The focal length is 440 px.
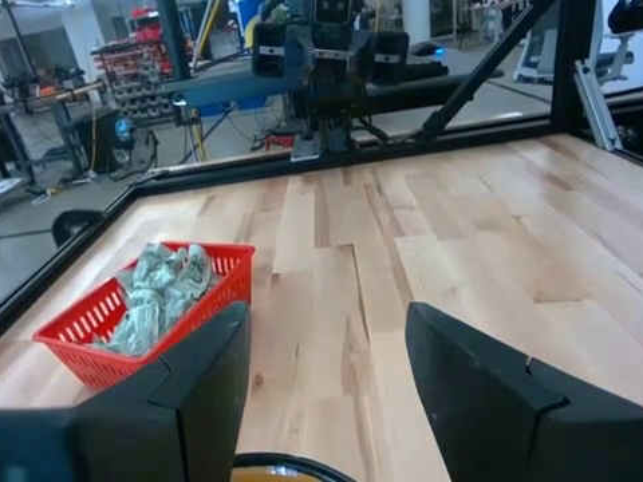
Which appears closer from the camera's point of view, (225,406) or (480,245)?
(225,406)

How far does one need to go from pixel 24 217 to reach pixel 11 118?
3.774ft

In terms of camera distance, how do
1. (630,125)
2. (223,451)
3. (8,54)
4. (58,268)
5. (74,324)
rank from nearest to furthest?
(223,451) < (74,324) < (58,268) < (630,125) < (8,54)

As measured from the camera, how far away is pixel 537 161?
1.984 feet

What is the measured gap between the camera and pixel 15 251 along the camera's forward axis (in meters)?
2.096

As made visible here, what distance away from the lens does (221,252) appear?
398 millimetres

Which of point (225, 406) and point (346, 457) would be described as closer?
point (225, 406)

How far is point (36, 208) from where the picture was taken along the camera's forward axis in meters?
2.538

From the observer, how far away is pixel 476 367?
75mm

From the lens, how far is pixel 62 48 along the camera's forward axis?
3191 mm

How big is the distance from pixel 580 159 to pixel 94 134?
3.173 m

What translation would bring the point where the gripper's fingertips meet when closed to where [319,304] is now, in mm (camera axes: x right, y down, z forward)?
(-5, 38, 287)

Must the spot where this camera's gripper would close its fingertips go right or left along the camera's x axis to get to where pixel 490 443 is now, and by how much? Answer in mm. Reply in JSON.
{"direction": "right", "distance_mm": 25}

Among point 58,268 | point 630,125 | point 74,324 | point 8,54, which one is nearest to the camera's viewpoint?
point 74,324

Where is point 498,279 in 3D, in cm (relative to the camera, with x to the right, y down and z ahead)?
(15.8, 3.4, 39.9)

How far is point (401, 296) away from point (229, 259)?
0.159 meters

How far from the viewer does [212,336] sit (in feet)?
0.270

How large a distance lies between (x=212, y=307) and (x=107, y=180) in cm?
288.4

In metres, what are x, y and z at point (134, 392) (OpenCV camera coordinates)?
(-0.027, 0.022, 0.060)

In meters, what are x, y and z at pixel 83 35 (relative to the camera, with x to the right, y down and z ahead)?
(-1.835, -1.586, 3.206)

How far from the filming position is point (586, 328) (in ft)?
1.096

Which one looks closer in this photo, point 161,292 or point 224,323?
point 224,323

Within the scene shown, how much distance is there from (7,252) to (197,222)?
210.1 centimetres

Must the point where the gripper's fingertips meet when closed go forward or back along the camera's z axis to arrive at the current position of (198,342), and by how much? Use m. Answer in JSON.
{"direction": "back", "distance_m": 0.031}

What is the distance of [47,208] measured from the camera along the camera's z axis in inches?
98.96

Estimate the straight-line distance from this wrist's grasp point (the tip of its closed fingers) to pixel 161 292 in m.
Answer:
0.281

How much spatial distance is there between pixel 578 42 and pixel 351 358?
616 mm
